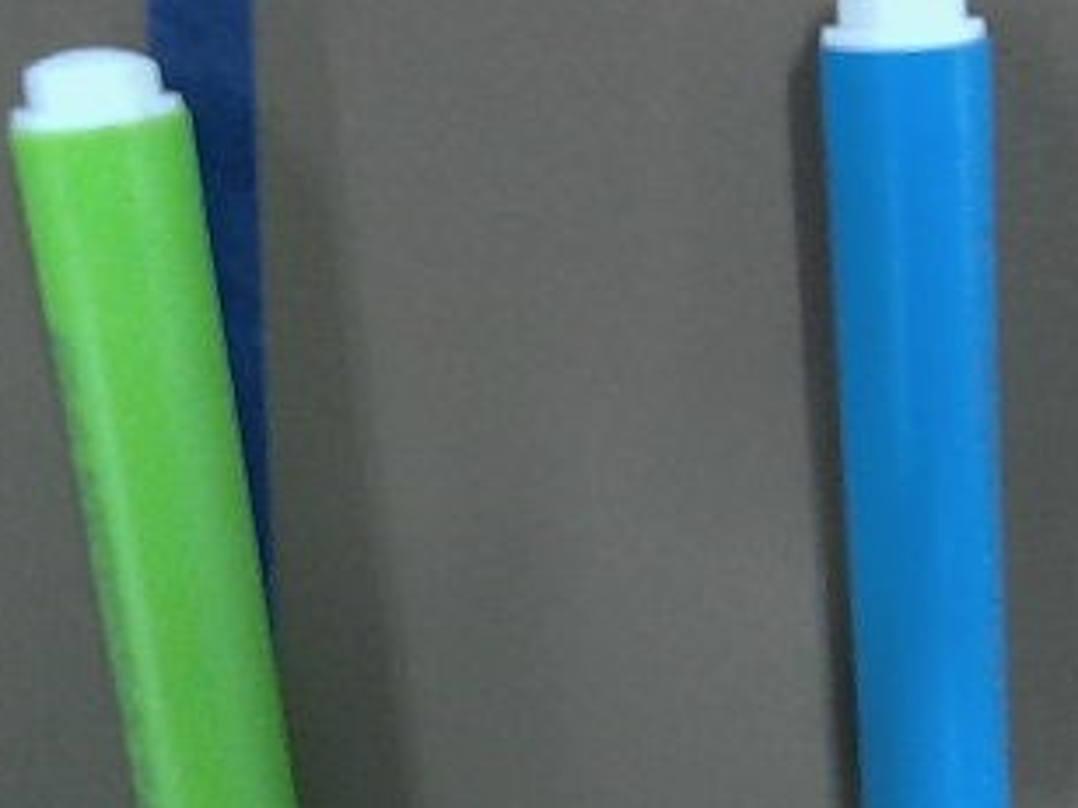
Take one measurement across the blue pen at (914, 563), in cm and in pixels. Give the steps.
Real span ≈ 1.4 cm
Opposite edges: (852, 566), (998, 561)
Span in the image = √((998 − 852)² + (566 − 561)²) = 146 px
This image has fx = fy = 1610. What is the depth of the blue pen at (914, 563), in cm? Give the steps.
Depth = focal length × real span / span in the image = 1610 × 1.4 / 146 = 15.4 cm
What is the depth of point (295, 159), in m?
0.160
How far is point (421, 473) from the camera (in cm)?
16.9
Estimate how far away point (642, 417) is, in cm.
16.8
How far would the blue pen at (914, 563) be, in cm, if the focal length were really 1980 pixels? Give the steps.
Depth = focal length × real span / span in the image = 1980 × 1.4 / 146 = 19.0 cm
